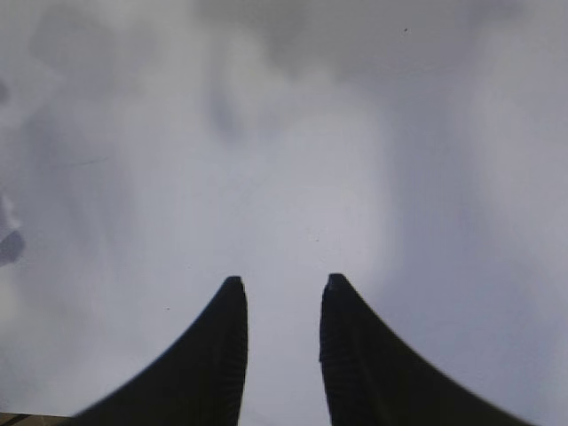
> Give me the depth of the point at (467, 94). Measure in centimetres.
25.8
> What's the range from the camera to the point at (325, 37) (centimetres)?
25.9
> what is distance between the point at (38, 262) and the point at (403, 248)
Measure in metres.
0.263
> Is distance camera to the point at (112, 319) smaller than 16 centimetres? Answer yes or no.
No.
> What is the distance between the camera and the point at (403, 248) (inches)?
11.3
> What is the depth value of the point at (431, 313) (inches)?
11.7
